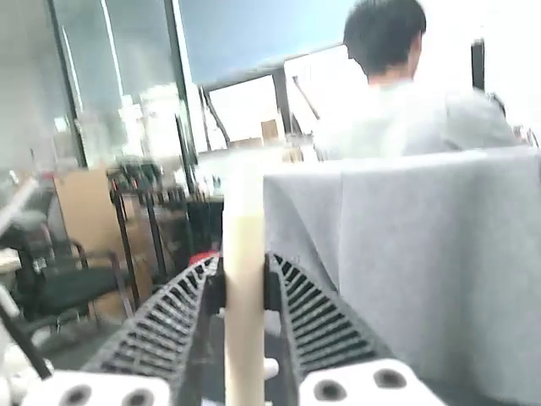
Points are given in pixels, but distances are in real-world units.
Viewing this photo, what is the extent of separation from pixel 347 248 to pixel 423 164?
16.2 centimetres

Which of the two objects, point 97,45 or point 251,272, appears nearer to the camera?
point 251,272

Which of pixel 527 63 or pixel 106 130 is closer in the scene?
pixel 527 63

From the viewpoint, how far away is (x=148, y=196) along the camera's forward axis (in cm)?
240.6

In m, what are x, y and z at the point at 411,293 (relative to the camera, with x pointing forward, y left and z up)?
(0.532, -0.201, -0.131)

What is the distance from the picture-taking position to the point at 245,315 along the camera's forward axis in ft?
0.427

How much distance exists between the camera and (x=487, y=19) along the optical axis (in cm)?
178.7

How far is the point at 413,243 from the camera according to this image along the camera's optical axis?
52.5cm

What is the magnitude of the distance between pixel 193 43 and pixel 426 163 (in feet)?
9.275

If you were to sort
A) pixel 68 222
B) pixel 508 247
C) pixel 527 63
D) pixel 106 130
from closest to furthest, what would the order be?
1. pixel 508 247
2. pixel 527 63
3. pixel 68 222
4. pixel 106 130

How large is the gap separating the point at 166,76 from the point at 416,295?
3049mm

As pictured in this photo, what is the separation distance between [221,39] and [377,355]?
3038mm

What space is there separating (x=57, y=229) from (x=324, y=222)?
220.0 centimetres

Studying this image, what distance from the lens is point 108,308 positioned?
2429mm

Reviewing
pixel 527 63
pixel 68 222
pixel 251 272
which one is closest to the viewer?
pixel 251 272

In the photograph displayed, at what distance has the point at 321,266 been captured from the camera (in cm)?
62.6

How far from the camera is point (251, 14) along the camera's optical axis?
2.689 m

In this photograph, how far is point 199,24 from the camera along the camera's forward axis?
2.936 m

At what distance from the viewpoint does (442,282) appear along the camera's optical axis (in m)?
0.518

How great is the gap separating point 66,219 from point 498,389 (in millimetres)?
2407

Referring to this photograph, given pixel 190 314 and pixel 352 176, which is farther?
pixel 352 176

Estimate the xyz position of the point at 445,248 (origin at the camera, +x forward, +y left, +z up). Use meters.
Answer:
(0.511, -0.238, -0.065)

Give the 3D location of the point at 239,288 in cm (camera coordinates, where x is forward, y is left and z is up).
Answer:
(12.9, 0.9, -3.0)
